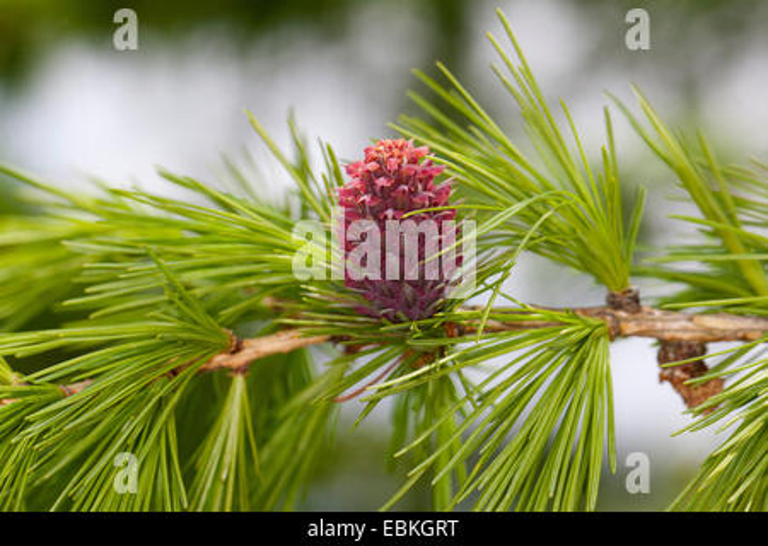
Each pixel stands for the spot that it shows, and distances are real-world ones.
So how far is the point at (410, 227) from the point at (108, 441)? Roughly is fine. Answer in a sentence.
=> I get 5 cm.
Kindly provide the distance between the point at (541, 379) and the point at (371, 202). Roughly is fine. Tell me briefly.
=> 4 cm or so.
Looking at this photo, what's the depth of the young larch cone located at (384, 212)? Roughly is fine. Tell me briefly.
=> 14 cm or so.
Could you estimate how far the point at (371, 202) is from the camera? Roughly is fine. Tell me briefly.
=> 14 cm.
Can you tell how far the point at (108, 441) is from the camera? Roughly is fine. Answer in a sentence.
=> That's 16 cm.
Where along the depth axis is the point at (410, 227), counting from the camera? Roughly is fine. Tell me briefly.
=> Approximately 14 cm.
